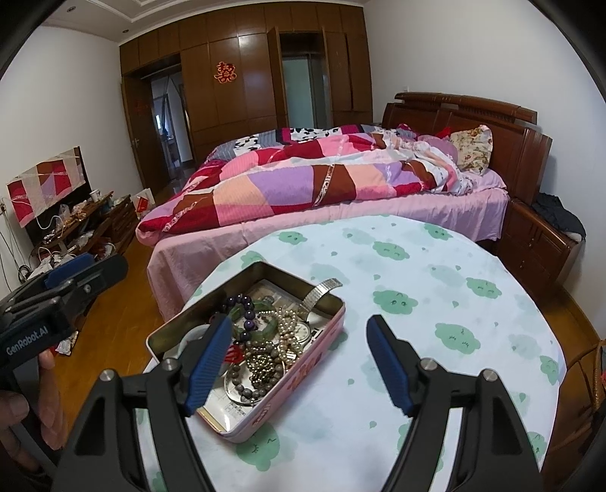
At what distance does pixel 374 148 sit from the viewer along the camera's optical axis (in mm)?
1222

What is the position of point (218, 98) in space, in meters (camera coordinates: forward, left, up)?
(2.434, 1.032, 2.136)

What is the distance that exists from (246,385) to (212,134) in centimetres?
328.7

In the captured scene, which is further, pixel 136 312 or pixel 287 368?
pixel 136 312

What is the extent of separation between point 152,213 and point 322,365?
942mm

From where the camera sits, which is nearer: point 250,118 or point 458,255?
point 458,255

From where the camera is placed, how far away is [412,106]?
5.931 feet

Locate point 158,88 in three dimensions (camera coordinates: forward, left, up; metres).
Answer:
(2.730, 2.439, 3.013)

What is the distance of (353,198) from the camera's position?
0.913m

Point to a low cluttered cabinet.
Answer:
(76, 231)

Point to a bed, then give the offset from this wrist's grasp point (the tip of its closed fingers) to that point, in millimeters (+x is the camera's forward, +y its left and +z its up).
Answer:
(322,178), offset (765, -105, 359)

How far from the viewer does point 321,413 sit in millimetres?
197

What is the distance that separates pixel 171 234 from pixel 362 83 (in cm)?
335.5

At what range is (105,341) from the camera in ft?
3.079

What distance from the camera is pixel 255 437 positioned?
177 millimetres

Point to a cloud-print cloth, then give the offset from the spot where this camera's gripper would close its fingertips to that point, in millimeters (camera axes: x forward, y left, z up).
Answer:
(436, 303), offset (161, -203, -29)

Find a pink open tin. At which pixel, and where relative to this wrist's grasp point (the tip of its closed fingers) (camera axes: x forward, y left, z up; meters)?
[303, 371], offset (0.091, -0.007, -0.080)

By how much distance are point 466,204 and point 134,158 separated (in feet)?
12.072

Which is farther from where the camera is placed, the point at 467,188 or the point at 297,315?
the point at 467,188

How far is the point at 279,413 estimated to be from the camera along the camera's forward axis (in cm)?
20.0

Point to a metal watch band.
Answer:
[322, 293]

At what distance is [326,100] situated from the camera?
8.675ft

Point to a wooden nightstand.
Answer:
[538,242]
